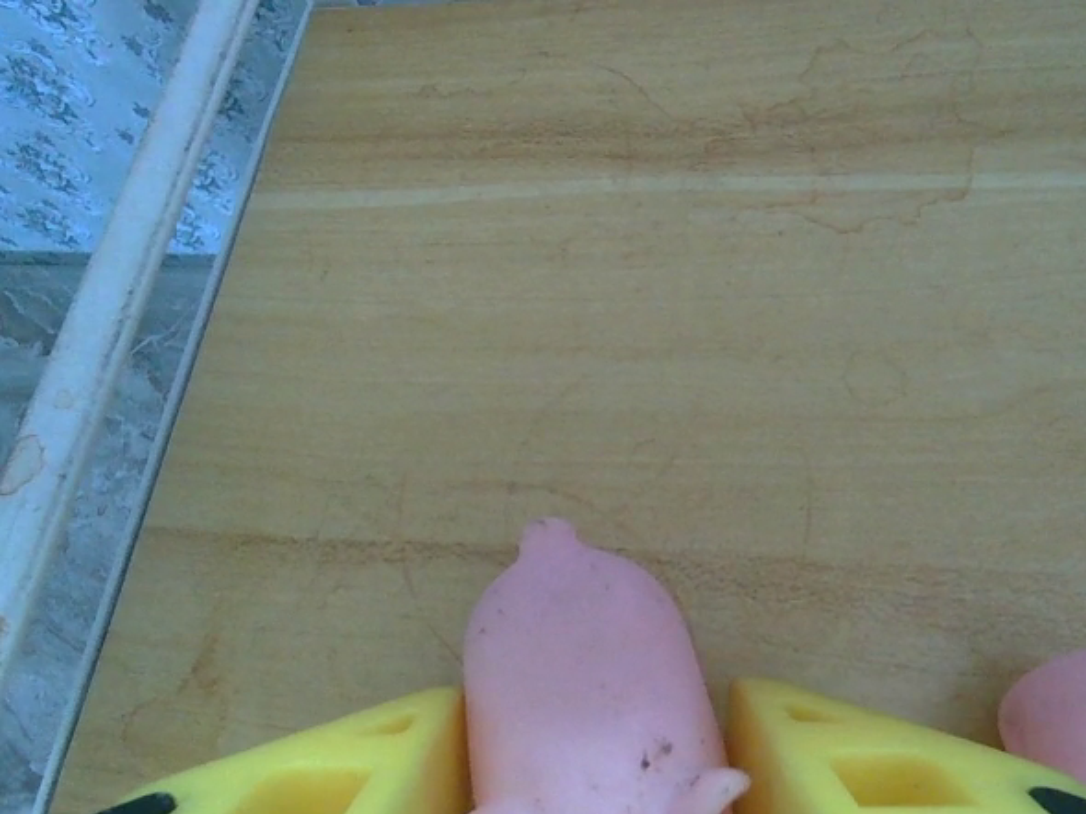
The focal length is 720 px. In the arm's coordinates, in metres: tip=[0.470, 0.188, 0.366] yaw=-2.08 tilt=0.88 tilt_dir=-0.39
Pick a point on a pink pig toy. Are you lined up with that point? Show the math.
Pink pig toy: pixel (586, 708)
Where the gripper would land if it went straight down: (599, 715)
Gap right in the picture ~ 0.000 m
Gap up in the picture ~ -0.001 m
Picture right, in the arm's axes = (cos(yaw), sin(yaw)) = (cos(-2.08), sin(-2.08)) = (-0.487, -0.873)
Picture up, in the arm's axes = (-sin(yaw), cos(yaw)) = (0.873, -0.487)
Move = gap right * picture right + gap up * picture up = 0.000 * (-0.487, -0.873) + (-0.001) * (0.873, -0.487) = (-0.001, 0.000) m
New position = tip + move = (0.470, 0.188) + (-0.001, 0.000) = (0.469, 0.188) m
Distance to move = sqrt((-0.001)**2 + 0.000**2) = 0.001 m
Lined up (within 0.02 m)? 0.001 < 0.02, so yes
